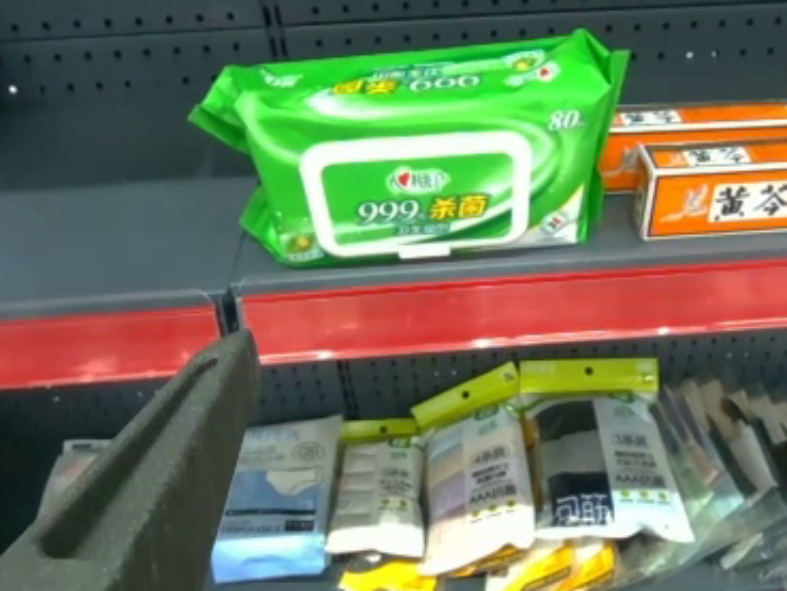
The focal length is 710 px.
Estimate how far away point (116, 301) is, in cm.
39.4
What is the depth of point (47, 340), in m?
0.395
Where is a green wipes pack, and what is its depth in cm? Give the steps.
Pixel: (421, 148)
Edge pixels: (256, 170), (606, 133)
Size in pixels = sqrt((606 - 256)^2 + (170 - 133)^2) = 352 px
Real size: about 17.5 cm
Depth = focal length * real size / size in pixels = 710 * 17.5 / 352 = 35.3 cm
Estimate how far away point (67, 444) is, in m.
0.822
